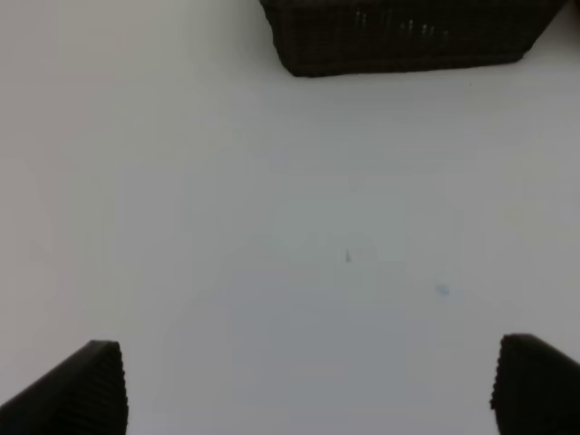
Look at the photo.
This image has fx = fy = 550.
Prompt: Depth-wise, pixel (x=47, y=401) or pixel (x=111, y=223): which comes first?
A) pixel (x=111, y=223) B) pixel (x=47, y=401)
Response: B)

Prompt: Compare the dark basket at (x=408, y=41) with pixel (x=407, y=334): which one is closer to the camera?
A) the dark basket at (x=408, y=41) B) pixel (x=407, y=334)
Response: B)

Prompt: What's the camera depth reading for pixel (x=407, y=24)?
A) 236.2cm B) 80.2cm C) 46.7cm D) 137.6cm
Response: C)

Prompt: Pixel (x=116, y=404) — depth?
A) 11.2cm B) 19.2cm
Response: A)

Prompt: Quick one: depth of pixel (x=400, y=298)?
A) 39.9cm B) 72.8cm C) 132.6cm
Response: A)

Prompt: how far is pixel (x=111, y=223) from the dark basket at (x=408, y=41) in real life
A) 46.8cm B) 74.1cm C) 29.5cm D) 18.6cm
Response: C)

